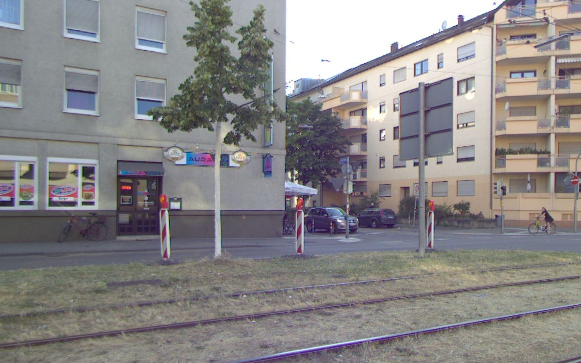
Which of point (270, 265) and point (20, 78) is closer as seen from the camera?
point (270, 265)

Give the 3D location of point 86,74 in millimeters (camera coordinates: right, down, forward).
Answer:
(-7709, -3916, 18905)

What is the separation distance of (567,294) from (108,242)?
1432 cm

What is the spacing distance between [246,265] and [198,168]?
37.5 ft

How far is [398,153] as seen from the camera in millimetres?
12947

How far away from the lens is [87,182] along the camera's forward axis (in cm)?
1887

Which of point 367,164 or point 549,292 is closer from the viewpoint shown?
point 549,292

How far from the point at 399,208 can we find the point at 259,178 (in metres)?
22.5

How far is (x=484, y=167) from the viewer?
37.4 m

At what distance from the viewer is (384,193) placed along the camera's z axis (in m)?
48.7

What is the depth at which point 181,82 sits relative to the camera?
9.40m

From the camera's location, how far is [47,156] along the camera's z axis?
1819 cm

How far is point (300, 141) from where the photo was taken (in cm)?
4700

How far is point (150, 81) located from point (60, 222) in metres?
6.25

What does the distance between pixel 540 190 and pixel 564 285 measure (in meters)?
29.6

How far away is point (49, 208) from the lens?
1812 cm

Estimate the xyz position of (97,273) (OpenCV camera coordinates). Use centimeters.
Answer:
(-332, 154, 848)

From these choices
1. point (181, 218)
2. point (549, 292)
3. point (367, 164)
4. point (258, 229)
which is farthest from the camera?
point (367, 164)

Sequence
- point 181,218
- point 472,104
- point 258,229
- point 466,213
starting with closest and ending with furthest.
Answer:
point 181,218
point 258,229
point 466,213
point 472,104

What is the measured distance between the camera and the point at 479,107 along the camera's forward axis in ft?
125

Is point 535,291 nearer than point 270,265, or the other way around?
point 535,291

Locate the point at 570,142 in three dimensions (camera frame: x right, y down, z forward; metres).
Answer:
(21.65, -2.88, 35.47)

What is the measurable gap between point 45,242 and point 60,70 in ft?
20.3
